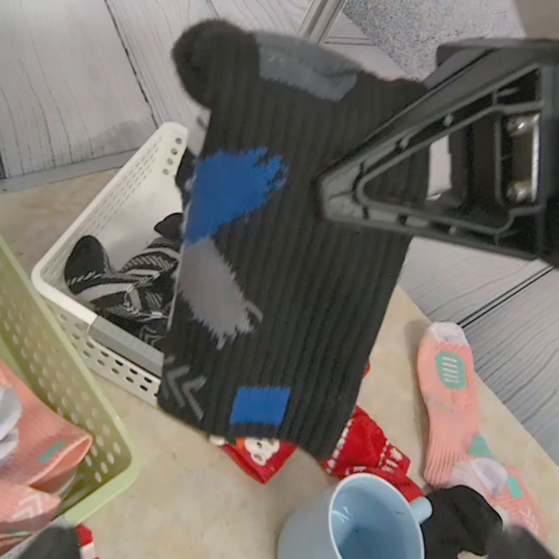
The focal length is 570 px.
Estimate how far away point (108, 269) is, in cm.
53.7
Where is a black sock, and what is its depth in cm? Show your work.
Pixel: (271, 287)
Endpoints: (258, 439), (303, 38)
Size in the image = √((303 - 258)² + (439 - 38)²) = 404 px
Real size ≈ 13.8 cm
Depth = focal length · real size / size in the image = 570 · 13.8 / 404 = 19.5 cm
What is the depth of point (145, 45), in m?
0.67
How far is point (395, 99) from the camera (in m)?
0.18
